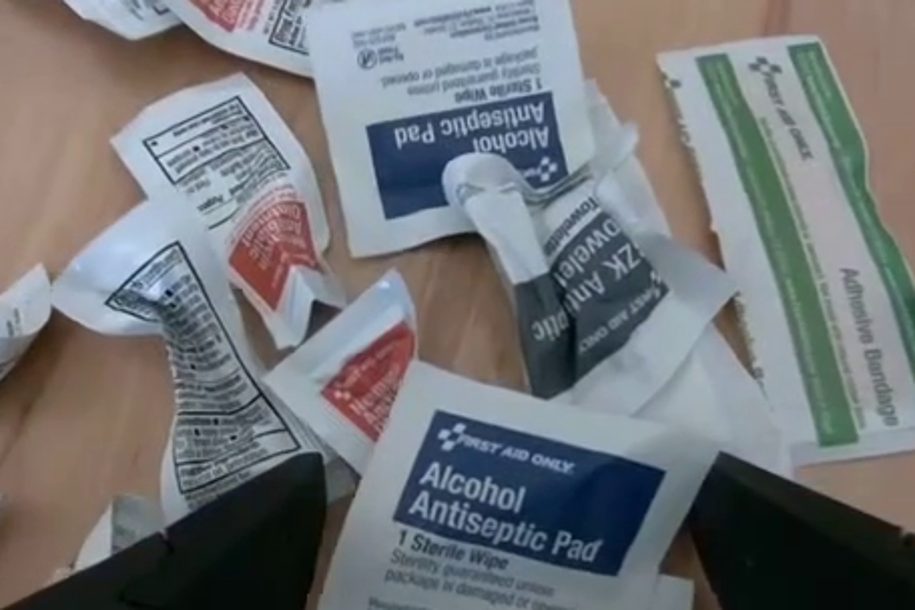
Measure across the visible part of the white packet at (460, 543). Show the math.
True size: about 4.8 cm
Edge pixels: (351, 508), (649, 604)
Size in pixels = sqrt((649 - 351)^2 + (604 - 508)^2) = 313 px
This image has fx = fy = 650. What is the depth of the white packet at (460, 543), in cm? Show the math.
Distance = focal length * true size / size in pixels = 650 * 4.8 / 313 = 10.0 cm
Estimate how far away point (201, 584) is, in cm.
6.5
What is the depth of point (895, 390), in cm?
11.2
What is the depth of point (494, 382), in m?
0.115
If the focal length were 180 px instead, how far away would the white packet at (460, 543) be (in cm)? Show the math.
Distance = focal length * true size / size in pixels = 180 * 4.8 / 313 = 2.8 cm
